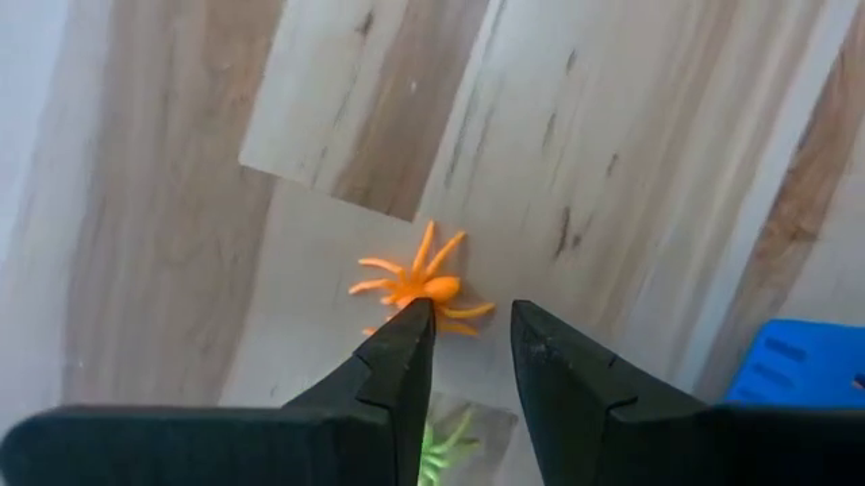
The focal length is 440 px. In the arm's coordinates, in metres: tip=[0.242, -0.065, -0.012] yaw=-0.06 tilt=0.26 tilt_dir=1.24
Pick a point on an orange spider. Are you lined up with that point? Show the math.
Orange spider: pixel (419, 285)
Where the gripper would land: (474, 321)
Gap right in the picture ≈ -0.014 m
Gap up in the picture ≈ 0.010 m
Picture right, in the arm's axes = (cos(yaw), sin(yaw)) = (cos(-0.06), sin(-0.06)) = (0.998, -0.060)
Picture up, in the arm's axes = (-sin(yaw), cos(yaw)) = (0.060, 0.998)
Move = gap right × picture right + gap up × picture up = -0.014 × (0.998, -0.060) + 0.010 × (0.060, 0.998) = (-0.013, 0.011) m
Goal = tip + move = (0.242, -0.065) + (-0.013, 0.011) = (0.229, -0.054) m
Length of the move = √((-0.013)² + 0.011²) = 0.017 m
Lined up (within 0.02 m)? 0.017 < 0.02, so yes
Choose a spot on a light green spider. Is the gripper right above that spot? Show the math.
Light green spider: pixel (449, 451)
Where the gripper would land: (474, 321)
Gap right in the picture ≈ -0.006 m
Gap up in the picture ≈ -0.036 m
Picture right, in the arm's axes = (cos(yaw), sin(yaw)) = (cos(-0.06), sin(-0.06)) = (0.998, -0.060)
Picture up, in the arm's axes = (-sin(yaw), cos(yaw)) = (0.060, 0.998)
Move = gap right × picture right + gap up × picture up = -0.006 × (0.998, -0.060) + (-0.036) × (0.060, 0.998) = (-0.008, -0.036) m
Goal = tip + move = (0.242, -0.065) + (-0.008, -0.036) = (0.234, -0.101) m
Length of the move = √((-0.008)² + (-0.036)²) = 0.037 m
Lined up (within 0.02 m)? 0.037 ≥ 0.02, so no
